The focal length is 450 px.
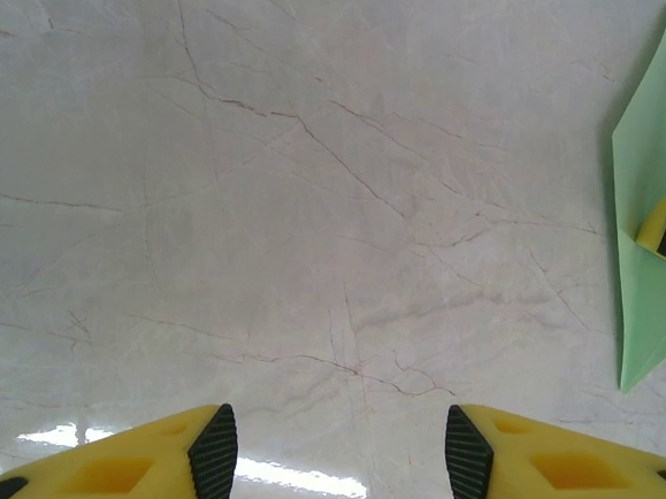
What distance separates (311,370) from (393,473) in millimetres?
62

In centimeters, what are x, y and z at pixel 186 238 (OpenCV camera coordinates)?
(-5.1, -0.4, 15.8)

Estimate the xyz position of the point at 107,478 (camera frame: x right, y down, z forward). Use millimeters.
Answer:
(-35, 36, 70)

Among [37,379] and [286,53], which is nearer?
[37,379]

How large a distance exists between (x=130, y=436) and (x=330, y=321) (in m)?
0.109

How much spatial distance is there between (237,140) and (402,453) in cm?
14.6

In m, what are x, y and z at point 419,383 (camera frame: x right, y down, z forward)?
(0.038, 0.058, 0.195)

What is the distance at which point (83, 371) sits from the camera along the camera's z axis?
0.146 m

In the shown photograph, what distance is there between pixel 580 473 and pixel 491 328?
0.478 ft

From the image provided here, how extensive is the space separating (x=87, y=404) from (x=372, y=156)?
13.6 centimetres

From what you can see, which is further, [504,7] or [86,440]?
[504,7]

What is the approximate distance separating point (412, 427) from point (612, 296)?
0.444 ft

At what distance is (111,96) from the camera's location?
0.148 meters

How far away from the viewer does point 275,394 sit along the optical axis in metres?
0.171

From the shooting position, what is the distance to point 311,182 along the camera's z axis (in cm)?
17.4

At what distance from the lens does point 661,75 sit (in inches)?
9.82

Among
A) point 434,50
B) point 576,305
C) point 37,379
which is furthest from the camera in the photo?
point 576,305

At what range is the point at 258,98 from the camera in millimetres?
166

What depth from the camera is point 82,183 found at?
14.5 cm

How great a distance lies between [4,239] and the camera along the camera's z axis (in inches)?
5.41

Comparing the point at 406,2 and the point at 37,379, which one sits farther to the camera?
the point at 406,2

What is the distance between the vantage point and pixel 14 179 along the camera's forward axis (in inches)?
5.44

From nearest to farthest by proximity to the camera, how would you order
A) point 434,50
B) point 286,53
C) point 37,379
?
point 37,379 → point 286,53 → point 434,50
